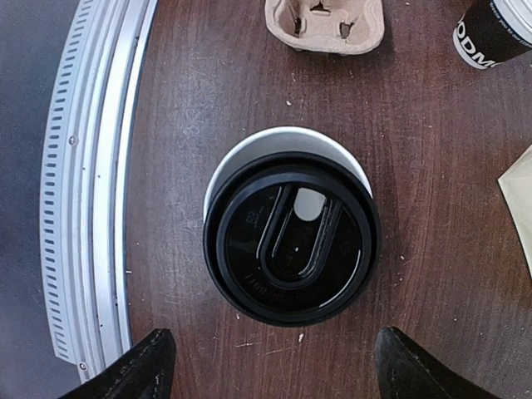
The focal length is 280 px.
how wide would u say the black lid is 8.3 centimetres
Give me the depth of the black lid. 12.5 centimetres
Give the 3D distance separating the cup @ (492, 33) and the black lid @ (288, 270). 28.1 centimetres
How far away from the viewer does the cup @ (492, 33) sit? 17.7 centimetres
